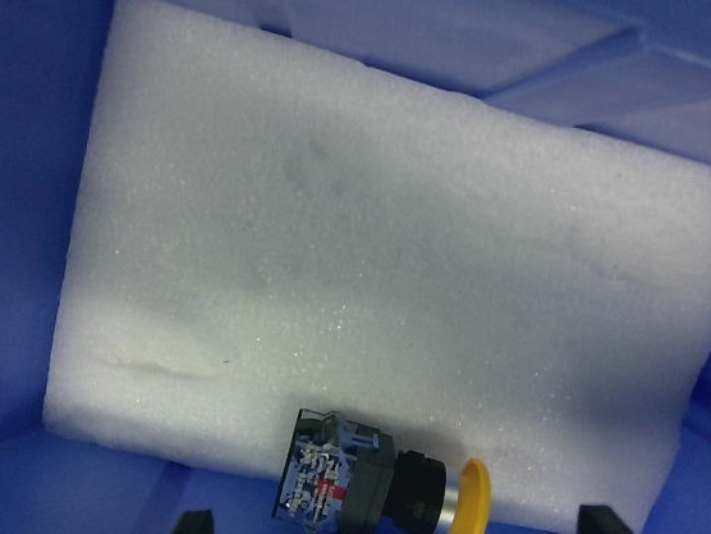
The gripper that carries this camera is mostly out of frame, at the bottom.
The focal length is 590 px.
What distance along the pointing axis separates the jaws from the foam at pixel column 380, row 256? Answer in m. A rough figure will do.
0.08 metres ahead.
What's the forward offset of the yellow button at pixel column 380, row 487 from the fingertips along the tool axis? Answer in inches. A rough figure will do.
Approximately 2 inches.
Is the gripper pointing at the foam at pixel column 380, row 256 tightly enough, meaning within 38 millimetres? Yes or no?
no
